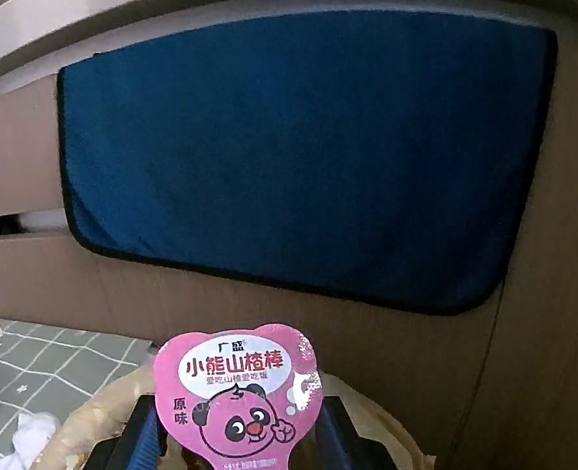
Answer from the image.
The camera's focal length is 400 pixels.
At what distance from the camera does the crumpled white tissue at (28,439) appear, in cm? ~21.3 cm
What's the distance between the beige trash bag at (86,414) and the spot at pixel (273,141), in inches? ~9.1 in
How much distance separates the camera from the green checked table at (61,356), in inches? ~13.2 in
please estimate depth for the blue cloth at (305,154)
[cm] ~26.7 cm
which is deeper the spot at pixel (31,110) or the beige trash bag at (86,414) the spot at pixel (31,110)
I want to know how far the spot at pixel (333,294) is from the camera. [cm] ~30.4 cm
